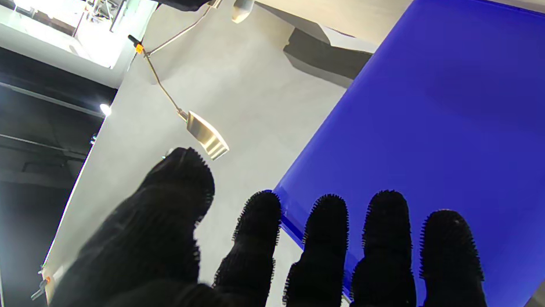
Query: For the log: distance between the spot at pixel column 57, row 106 and the spot at pixel column 515, row 48 (metres)? Round it.
Result: About 6.4 m.
Query: Work out how far the spot at pixel column 515, row 48 is from the camera's viewpoint. Answer in metres. Round it.
Result: About 0.2 m.
Query: Find the depth of the spot at pixel column 58, row 247. Answer in metres. Round it.
Result: About 1.2 m.
Query: How much distance lies between the spot at pixel column 35, row 285 and the spot at pixel column 3, row 252, point to point (metres)? Round it.
Result: About 0.4 m.
Query: What's the depth of the spot at pixel column 35, row 285 in this frame (metres)? Round it.
Result: About 2.7 m.
Query: what depth is the spot at pixel column 22, row 90 at
Answer in metres. Round it.
Result: About 5.1 m.
Query: Does the camera see the spot at pixel column 3, row 252 at a greater distance than the spot at pixel column 57, row 106? Return a boolean.
Result: False
